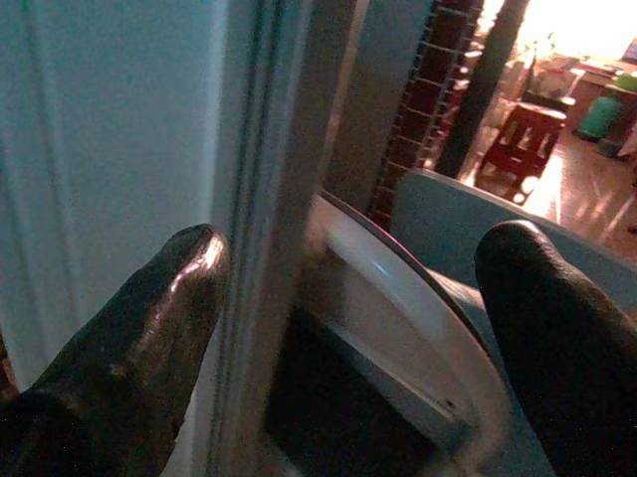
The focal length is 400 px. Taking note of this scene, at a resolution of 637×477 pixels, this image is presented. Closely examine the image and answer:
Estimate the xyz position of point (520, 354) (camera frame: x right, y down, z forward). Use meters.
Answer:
(0.042, 0.025, 0.081)

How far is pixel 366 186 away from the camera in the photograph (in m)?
0.752

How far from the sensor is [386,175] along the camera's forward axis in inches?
28.41

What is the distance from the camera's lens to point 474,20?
57.9cm

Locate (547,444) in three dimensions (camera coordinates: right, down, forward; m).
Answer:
(0.042, 0.039, 0.071)

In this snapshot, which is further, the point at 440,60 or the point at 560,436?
the point at 440,60

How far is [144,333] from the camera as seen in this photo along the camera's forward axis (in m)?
0.062

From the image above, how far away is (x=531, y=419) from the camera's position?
7.6cm

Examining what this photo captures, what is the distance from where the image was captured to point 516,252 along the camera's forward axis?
0.085 meters

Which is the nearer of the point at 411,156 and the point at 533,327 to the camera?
the point at 533,327

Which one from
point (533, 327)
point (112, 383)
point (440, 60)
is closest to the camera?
point (112, 383)

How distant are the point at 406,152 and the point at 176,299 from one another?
2.157 ft

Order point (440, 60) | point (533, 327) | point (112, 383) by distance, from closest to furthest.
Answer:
point (112, 383) → point (533, 327) → point (440, 60)

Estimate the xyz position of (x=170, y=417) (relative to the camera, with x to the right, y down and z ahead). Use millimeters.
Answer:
(-25, 32, 69)

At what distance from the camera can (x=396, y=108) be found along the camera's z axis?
2.193ft

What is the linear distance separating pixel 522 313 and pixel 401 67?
63.4cm

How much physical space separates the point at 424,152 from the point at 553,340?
642 millimetres

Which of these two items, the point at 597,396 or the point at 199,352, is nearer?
the point at 597,396

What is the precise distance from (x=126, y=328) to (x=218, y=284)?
31mm

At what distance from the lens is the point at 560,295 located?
71mm

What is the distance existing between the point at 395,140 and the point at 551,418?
2.148 feet

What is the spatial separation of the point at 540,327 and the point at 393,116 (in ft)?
2.116

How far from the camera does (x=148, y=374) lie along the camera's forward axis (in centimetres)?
6.0
